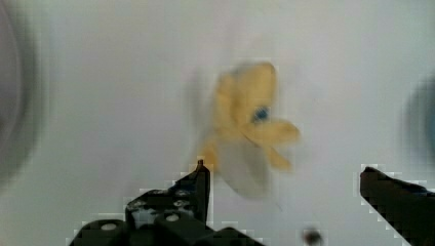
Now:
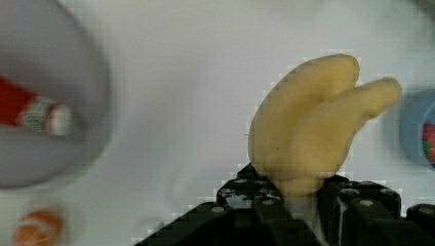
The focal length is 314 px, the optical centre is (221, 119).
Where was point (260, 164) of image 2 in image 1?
moved
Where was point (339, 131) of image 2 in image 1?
moved
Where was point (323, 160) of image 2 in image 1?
moved
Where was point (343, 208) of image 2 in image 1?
on the gripper
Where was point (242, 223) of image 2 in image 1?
on the gripper
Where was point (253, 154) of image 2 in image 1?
moved
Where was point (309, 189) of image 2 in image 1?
moved
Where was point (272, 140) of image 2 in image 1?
moved
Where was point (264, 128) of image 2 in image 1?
moved
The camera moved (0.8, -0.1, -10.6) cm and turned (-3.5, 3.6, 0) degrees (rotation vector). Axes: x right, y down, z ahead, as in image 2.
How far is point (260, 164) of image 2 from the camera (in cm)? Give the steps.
Same point in image 1: it moved, so can't triangulate
Estimated depth ≈ 14.8 cm
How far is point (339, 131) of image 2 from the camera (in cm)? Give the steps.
Same point in image 1: it moved, so can't triangulate
Estimated depth ≈ 13.9 cm
